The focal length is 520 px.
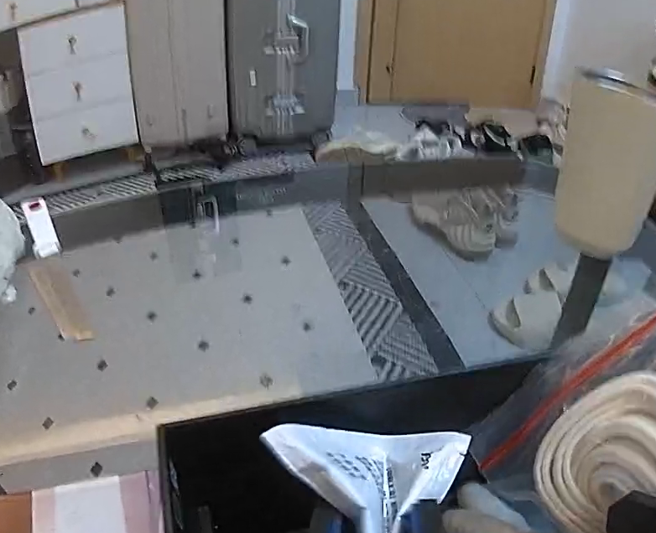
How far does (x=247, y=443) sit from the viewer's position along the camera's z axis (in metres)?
0.14

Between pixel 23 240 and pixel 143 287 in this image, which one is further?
pixel 23 240

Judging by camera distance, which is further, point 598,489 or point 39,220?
point 39,220

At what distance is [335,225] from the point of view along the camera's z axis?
0.38m

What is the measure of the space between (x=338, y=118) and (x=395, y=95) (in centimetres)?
38.7

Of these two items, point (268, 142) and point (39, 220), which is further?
point (268, 142)

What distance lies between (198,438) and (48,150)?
1.67 metres

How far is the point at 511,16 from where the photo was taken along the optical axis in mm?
2068

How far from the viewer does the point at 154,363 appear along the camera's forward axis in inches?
10.08

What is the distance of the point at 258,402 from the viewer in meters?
0.24

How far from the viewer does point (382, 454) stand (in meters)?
0.12

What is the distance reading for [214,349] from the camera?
10.48 inches

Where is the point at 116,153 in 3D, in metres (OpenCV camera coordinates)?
(-0.693, -0.398, 1.584)

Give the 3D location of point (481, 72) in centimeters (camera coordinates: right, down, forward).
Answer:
(67.2, -93.1, 221.3)

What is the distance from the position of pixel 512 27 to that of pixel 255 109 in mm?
1313

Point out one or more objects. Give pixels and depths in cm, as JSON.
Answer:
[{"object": "crumpled white printed packet", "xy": [371, 481], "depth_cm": 11.1}, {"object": "open black box", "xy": [211, 463], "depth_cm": 13.5}]

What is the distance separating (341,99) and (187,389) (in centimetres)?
205.9

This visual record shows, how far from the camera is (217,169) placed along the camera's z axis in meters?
1.57
